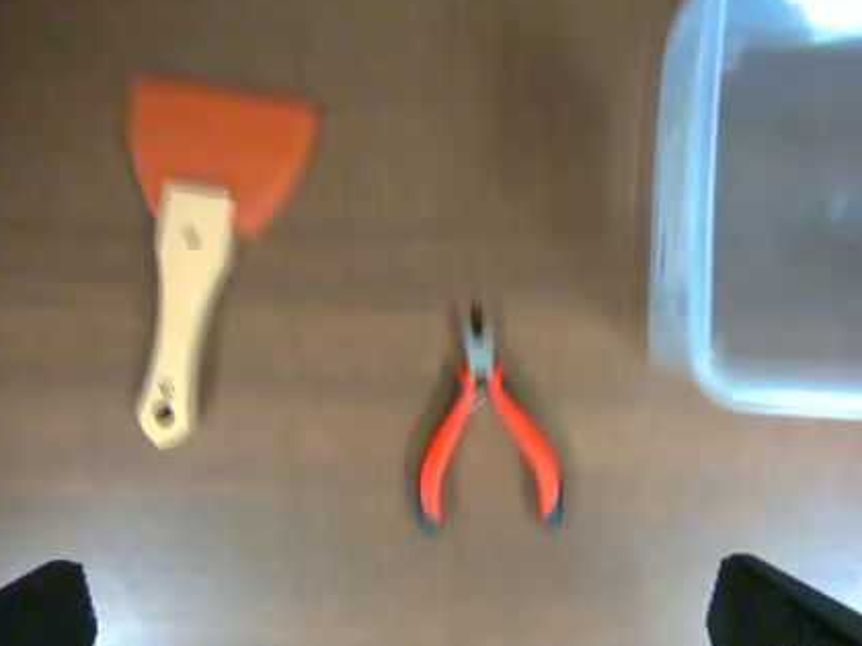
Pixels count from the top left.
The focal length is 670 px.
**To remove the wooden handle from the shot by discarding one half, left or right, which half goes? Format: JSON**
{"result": "left"}

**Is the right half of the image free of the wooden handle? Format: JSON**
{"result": "yes"}

